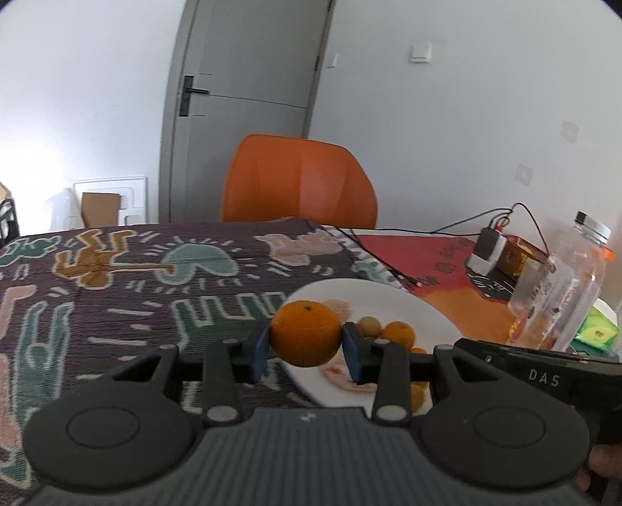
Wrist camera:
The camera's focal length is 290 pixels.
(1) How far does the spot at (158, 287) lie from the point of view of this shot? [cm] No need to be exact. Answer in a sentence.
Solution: I'd estimate 32 cm.
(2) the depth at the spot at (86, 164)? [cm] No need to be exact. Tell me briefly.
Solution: Close to 119 cm.
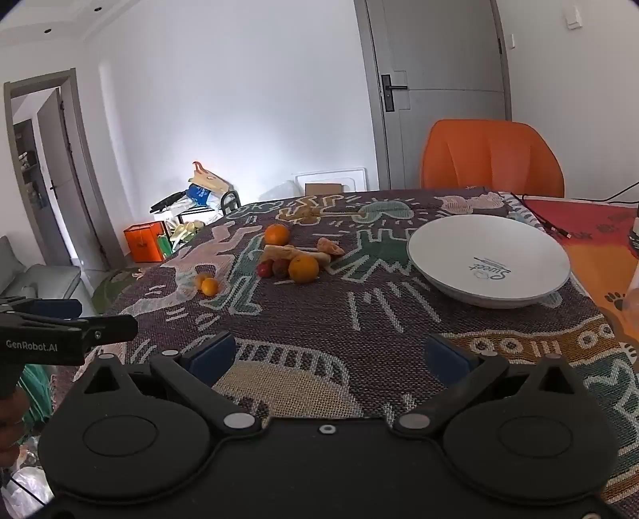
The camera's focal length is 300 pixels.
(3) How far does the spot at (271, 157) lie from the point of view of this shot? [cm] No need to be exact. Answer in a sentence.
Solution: I'd estimate 188 cm.
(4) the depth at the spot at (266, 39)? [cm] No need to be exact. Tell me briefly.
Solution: Close to 147 cm.
